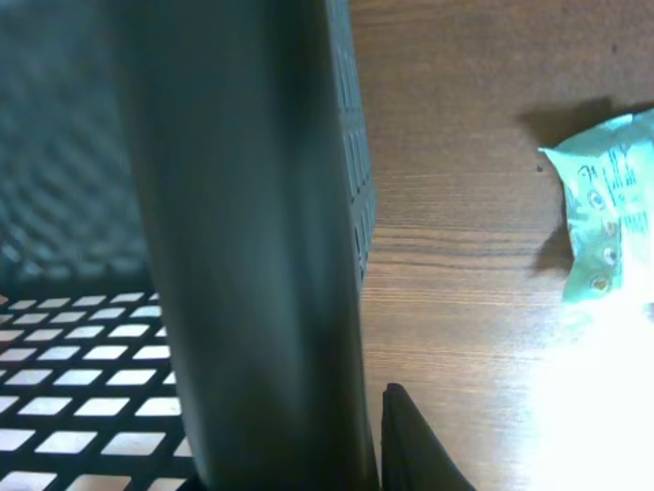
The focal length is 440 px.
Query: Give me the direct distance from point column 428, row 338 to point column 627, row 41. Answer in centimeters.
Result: about 23.4 centimeters
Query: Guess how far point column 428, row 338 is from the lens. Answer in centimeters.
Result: about 34.4 centimeters
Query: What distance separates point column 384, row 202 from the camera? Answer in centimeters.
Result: about 32.0 centimeters
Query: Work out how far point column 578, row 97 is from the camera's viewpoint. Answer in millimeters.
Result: about 269 millimeters
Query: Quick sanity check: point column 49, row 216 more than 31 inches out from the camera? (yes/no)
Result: no
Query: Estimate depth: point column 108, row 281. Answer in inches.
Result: about 14.4 inches
